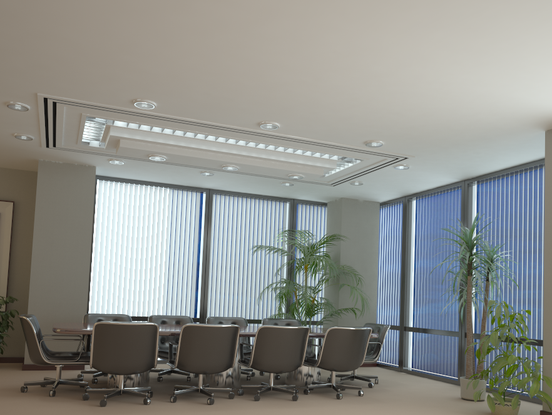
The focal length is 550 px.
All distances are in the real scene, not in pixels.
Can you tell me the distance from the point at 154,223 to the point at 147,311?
4.92ft

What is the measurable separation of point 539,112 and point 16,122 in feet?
18.5

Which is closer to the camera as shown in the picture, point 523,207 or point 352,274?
point 523,207

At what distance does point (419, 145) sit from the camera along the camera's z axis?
666cm

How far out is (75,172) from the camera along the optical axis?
8.40m

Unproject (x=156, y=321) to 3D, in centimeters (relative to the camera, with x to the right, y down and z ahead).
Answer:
(-170, 162, 778)

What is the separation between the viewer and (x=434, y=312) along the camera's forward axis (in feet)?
28.8

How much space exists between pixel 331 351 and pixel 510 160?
3363mm

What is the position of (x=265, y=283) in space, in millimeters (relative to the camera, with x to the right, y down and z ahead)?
(-201, 1384, 10051)

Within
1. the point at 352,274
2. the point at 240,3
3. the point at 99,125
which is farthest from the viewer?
the point at 352,274

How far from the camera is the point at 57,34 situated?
432 centimetres

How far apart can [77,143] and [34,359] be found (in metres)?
2.79

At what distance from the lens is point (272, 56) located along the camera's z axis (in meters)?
4.50

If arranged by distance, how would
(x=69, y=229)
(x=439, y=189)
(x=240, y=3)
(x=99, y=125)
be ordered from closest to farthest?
(x=240, y=3) → (x=99, y=125) → (x=69, y=229) → (x=439, y=189)

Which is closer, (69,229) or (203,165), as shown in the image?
(203,165)

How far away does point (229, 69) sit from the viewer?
478cm

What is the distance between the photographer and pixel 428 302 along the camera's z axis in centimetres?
894

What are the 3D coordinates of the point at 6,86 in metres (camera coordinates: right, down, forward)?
(-2.54, -1.13, 5.42)

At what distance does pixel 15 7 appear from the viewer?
13.0 feet

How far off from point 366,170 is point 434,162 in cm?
98

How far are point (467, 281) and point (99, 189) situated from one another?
5.94 metres

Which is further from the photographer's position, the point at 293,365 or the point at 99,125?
the point at 99,125

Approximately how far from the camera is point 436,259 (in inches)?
350
